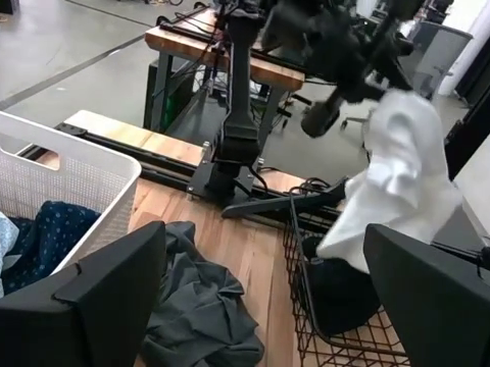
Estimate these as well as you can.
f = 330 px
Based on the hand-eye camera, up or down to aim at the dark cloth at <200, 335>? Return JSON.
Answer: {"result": "down"}
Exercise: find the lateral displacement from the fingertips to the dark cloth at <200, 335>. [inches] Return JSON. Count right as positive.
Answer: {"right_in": -2.3}
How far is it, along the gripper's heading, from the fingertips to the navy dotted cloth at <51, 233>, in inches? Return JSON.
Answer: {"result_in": 8.1}
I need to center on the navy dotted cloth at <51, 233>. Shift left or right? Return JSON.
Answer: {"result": "left"}
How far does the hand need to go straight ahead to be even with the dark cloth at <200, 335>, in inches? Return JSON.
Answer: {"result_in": 9.7}
